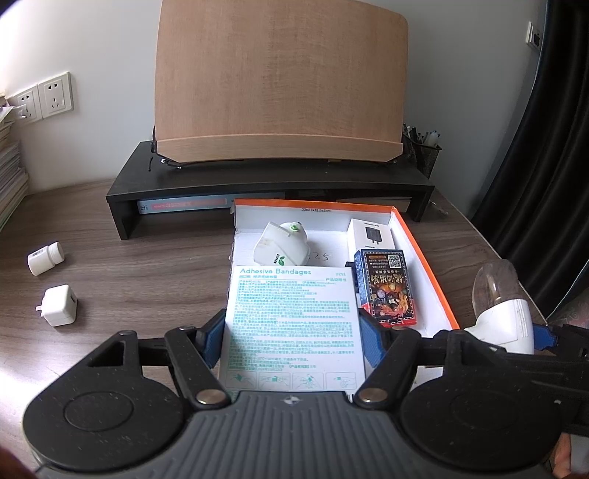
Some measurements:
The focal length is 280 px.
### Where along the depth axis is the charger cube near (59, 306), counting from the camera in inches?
around 8.5 in

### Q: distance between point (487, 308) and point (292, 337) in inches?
around 5.2 in

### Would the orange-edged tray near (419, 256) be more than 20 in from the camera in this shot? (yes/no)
no

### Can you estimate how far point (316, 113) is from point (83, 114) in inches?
around 17.4 in

